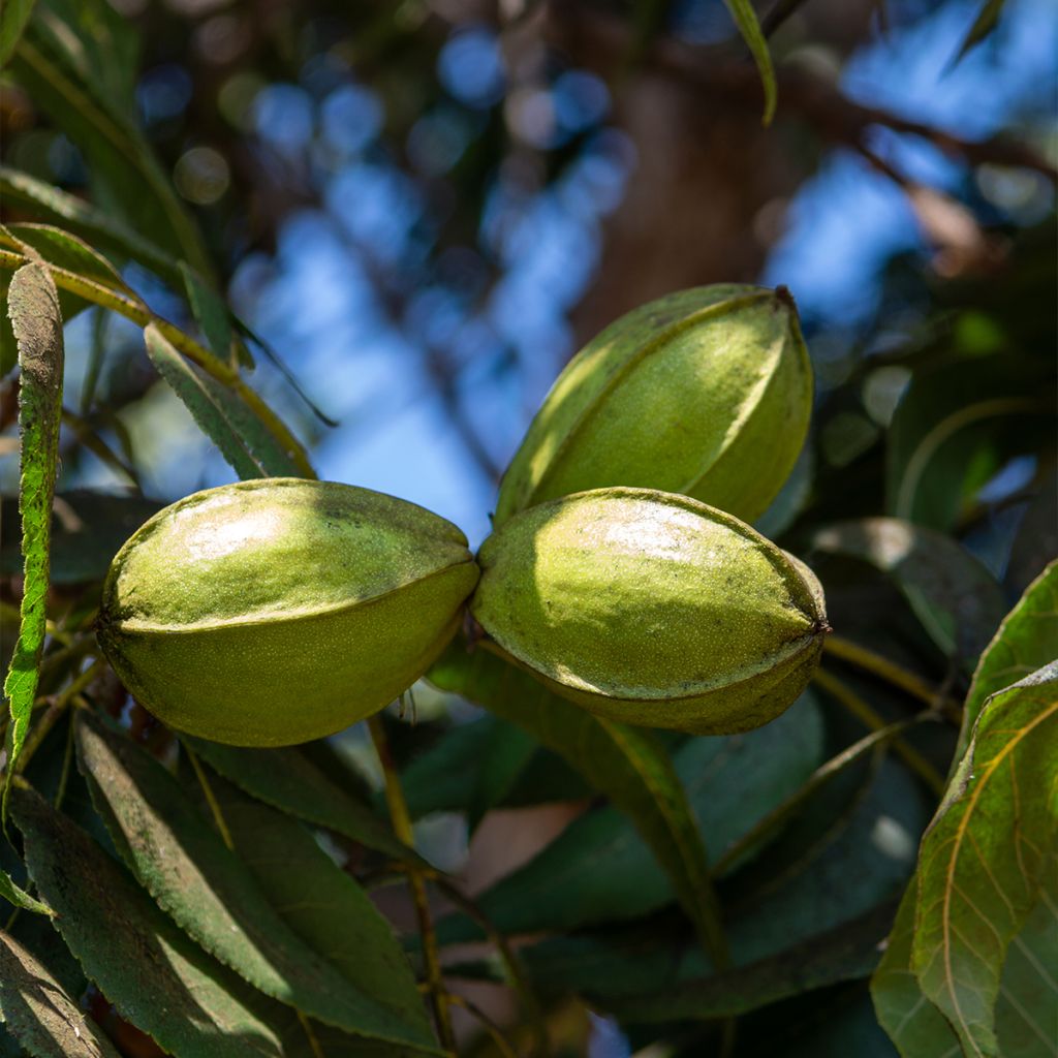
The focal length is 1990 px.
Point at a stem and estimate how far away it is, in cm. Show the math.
Pixel: (414, 884)
Edge pixels: (377, 713), (453, 1053)
Size in the image = sqrt((453 - 377)^2 + (1053 - 713)^2) = 348 px
Actual size: about 4.9 cm
Depth = focal length * actual size / size in the image = 1990 * 4.9 / 348 = 28.0 cm
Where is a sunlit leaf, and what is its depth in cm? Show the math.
Pixel: (604, 769)
Edge pixels: (458, 643), (724, 940)
Size in the image = sqrt((724 - 458)^2 + (940 - 643)^2) = 399 px
Actual size: about 5.7 cm
Depth = focal length * actual size / size in the image = 1990 * 5.7 / 399 = 28.4 cm
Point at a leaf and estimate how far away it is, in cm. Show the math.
Pixel: (619, 851)
Edge pixels: (447, 940), (822, 732)
Size in the image = sqrt((822 - 447)^2 + (940 - 732)^2) = 429 px
Actual size: about 6.9 cm
Depth = focal length * actual size / size in the image = 1990 * 6.9 / 429 = 32.0 cm
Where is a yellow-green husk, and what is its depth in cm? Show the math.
Pixel: (281, 609)
Edge pixels: (100, 641), (475, 573)
Size in the image = sqrt((475 - 100)^2 + (641 - 573)^2) = 381 px
Actual size: about 4.4 cm
Depth = focal length * actual size / size in the image = 1990 * 4.4 / 381 = 23.0 cm
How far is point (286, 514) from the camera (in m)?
0.233
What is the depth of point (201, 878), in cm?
24.6
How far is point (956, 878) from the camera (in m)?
0.245
